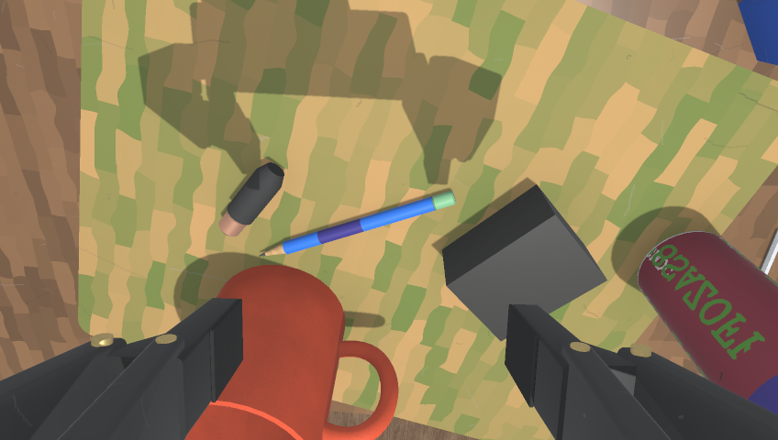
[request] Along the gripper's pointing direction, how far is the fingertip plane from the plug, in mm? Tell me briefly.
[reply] Still 102mm.
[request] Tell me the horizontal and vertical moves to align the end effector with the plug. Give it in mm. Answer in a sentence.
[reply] Move 67mm left and 33mm up to align with the plug.
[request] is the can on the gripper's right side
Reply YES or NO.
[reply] YES
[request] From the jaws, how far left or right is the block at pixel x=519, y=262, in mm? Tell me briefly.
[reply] Close to 73mm right.
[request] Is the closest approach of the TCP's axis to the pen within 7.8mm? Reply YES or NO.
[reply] NO
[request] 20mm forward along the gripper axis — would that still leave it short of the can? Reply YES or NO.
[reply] YES
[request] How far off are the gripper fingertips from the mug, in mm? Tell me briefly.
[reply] Estimated at 92mm.
